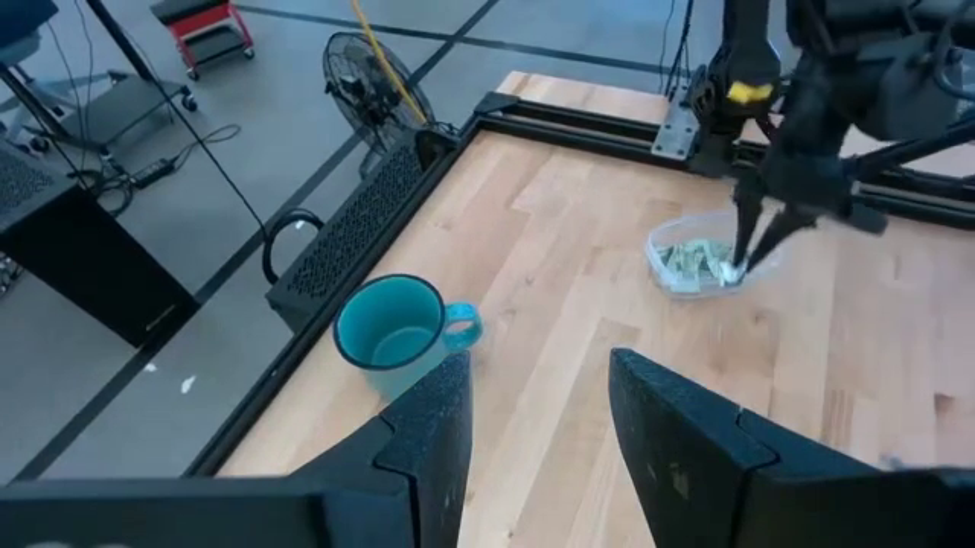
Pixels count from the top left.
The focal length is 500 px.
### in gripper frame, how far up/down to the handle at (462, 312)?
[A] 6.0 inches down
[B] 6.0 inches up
A

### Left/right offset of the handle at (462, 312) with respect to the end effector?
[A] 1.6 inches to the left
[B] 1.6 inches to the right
A

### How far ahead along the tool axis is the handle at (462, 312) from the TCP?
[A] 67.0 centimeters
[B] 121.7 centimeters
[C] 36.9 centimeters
C

